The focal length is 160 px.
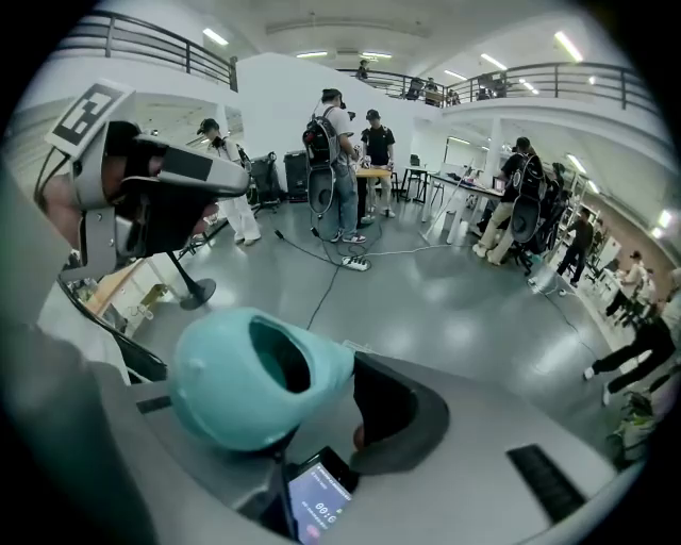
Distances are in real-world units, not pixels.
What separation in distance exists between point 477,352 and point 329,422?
3.457ft

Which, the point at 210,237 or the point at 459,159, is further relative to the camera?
the point at 459,159

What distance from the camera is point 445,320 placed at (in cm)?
106.5

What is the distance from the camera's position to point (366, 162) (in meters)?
1.99

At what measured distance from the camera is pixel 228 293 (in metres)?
1.39

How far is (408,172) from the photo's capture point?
3.00 m

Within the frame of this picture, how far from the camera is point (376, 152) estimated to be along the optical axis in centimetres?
194.9

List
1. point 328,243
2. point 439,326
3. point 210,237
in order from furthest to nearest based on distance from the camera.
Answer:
point 210,237 → point 328,243 → point 439,326

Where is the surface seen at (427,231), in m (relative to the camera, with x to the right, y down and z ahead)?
(1.226, -0.592, 2.057)

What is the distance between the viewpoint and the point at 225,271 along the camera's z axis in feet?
5.38

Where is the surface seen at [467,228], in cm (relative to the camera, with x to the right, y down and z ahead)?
(209.5, -74.4, 217.8)

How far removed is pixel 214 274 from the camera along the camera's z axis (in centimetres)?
163.2

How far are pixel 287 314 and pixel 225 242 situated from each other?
1929 millimetres

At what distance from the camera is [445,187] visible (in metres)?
2.73

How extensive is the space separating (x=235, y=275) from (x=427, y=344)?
189.9cm

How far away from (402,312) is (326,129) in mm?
1579

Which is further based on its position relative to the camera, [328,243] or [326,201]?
[328,243]

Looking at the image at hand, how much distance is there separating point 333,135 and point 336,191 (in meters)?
0.53

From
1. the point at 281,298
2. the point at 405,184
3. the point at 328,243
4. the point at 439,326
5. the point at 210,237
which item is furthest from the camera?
the point at 405,184

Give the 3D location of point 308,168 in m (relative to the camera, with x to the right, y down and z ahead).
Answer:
(-0.306, -1.012, 1.373)

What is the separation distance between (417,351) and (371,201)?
2210 millimetres

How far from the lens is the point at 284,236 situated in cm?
213.3

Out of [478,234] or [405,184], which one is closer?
[478,234]
